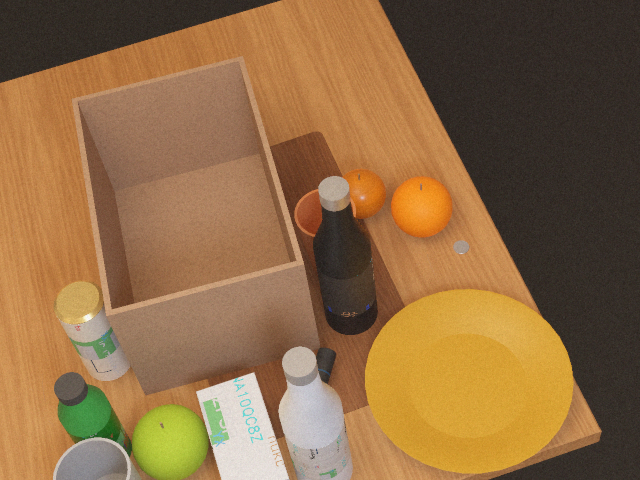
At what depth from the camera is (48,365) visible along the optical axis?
1255 millimetres

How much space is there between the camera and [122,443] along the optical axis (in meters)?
1.15

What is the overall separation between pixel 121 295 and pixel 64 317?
0.254ft

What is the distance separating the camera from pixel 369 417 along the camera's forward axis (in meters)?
1.18

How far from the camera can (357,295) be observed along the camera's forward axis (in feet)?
3.85

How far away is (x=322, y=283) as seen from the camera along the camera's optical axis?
117.3cm

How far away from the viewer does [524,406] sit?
3.815 feet

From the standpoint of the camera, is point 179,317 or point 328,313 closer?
point 179,317

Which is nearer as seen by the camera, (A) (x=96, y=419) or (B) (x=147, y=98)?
(A) (x=96, y=419)

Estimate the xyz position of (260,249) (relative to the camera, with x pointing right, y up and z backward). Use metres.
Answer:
(-0.071, -0.011, -1.313)

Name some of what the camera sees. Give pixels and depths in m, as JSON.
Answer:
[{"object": "plate", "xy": [469, 381], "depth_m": 1.186}]

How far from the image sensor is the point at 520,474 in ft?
6.47

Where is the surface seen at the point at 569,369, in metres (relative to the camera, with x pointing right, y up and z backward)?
(0.262, -0.136, -1.163)

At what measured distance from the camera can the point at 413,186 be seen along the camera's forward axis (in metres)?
1.27

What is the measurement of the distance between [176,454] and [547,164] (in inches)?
57.18

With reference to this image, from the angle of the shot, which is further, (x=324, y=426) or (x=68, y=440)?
(x=68, y=440)

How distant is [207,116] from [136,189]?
0.14 metres

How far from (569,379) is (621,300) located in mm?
1050
